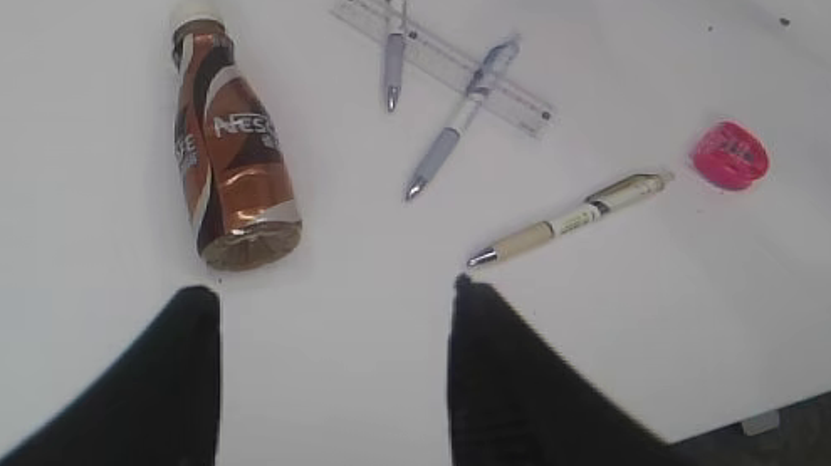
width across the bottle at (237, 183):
5.3cm
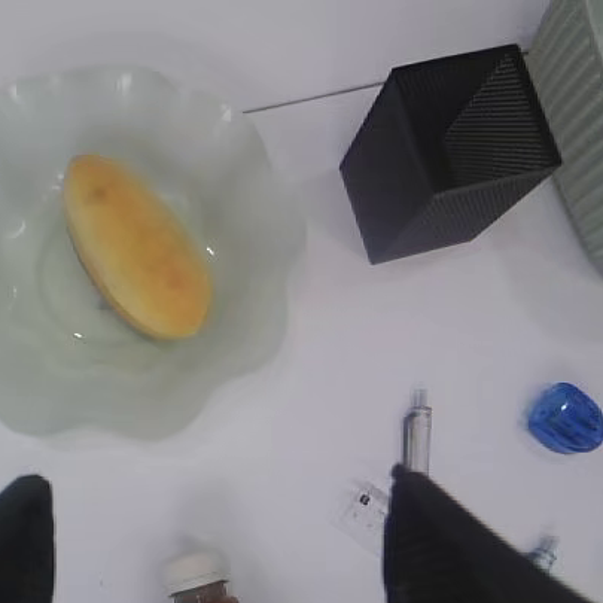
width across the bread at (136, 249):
5.7cm
